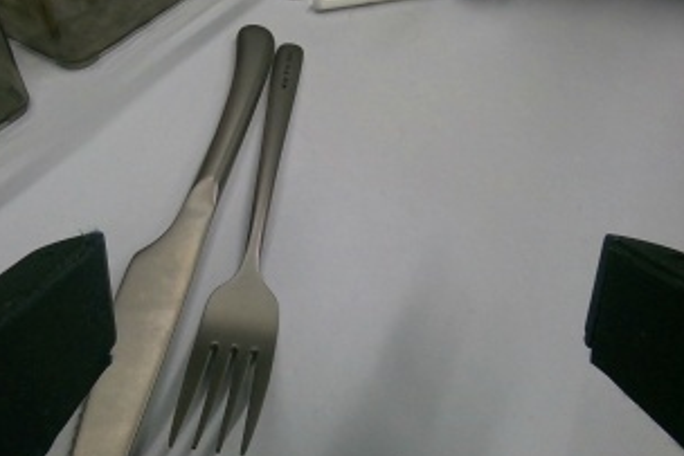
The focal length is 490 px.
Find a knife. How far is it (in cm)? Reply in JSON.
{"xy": [151, 293], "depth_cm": 15.2}
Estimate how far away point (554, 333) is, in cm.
16.3
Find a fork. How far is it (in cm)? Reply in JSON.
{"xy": [235, 342], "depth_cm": 14.6}
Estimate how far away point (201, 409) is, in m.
0.134
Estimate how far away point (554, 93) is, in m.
0.245
